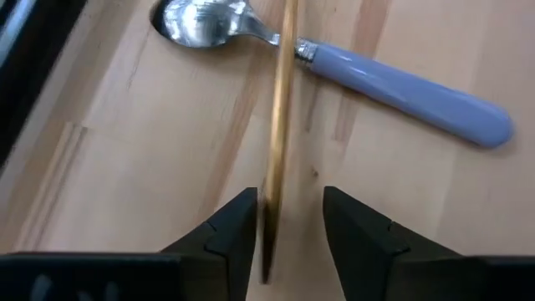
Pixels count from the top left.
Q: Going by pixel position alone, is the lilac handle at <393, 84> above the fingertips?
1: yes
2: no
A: 1
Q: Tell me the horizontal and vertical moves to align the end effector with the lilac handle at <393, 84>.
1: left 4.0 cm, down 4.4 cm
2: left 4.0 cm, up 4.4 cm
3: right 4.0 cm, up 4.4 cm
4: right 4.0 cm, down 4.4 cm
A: 3
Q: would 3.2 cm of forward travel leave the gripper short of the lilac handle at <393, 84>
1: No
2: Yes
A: 1
